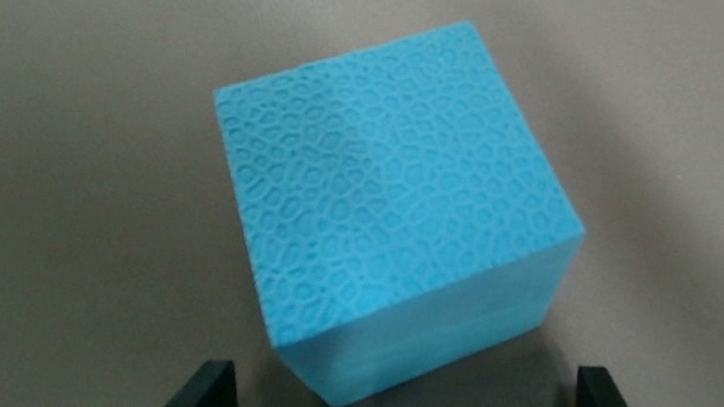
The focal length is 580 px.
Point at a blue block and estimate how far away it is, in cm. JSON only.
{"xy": [413, 226], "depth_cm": 10.9}
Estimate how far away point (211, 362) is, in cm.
14.5
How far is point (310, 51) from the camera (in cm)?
21.0
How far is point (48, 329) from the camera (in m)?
0.16
